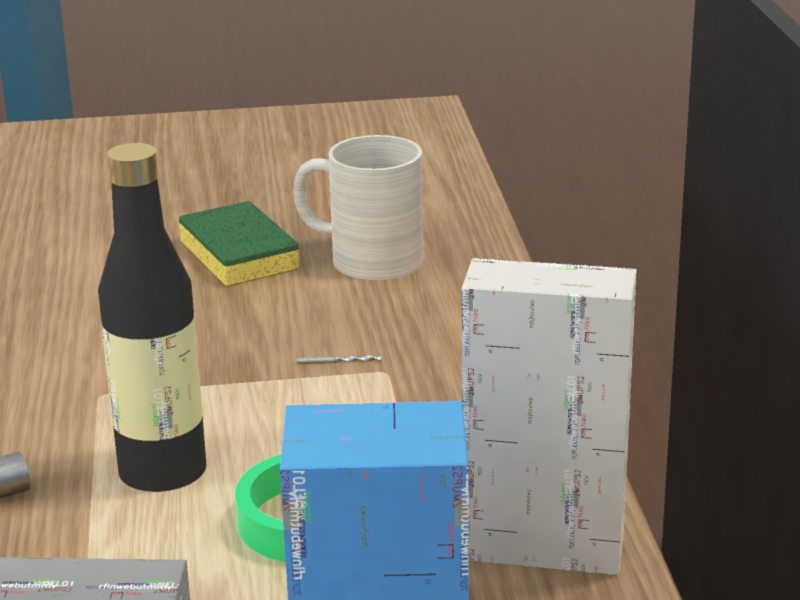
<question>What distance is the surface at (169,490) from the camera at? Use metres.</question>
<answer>Approx. 1.13 m.</answer>
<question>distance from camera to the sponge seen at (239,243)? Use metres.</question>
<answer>Approx. 1.42 m.</answer>
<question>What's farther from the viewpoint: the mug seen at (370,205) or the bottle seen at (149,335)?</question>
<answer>The mug.</answer>
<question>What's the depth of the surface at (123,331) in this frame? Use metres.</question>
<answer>Approx. 1.08 m.</answer>
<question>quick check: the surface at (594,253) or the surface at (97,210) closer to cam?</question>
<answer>The surface at (97,210).</answer>
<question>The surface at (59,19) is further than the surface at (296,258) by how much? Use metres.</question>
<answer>Approx. 1.40 m.</answer>
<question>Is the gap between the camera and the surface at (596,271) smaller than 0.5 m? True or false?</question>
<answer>False.</answer>
